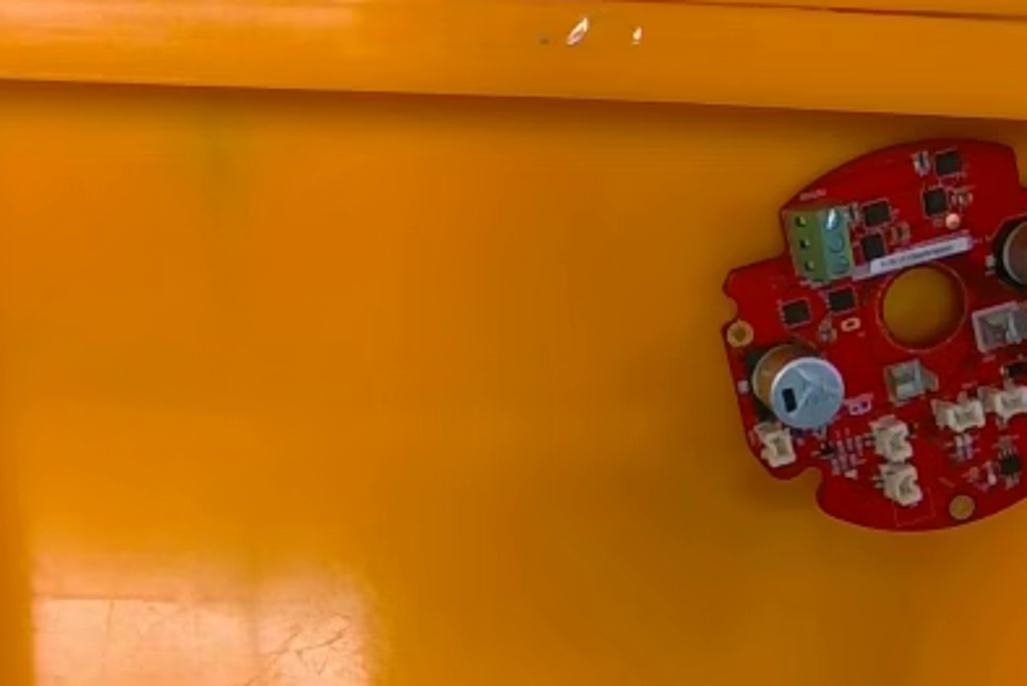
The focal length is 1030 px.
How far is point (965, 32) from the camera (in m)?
0.158
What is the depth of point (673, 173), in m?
0.229
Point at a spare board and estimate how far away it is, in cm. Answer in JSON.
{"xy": [921, 332], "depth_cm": 24.0}
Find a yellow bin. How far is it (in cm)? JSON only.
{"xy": [371, 421], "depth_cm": 24.7}
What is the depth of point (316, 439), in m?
0.248
